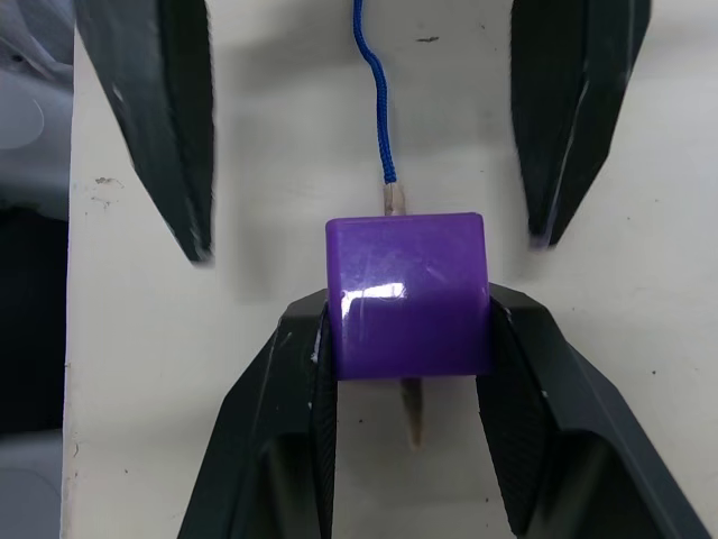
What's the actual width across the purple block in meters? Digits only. 0.029
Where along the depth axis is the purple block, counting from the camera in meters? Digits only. 0.079
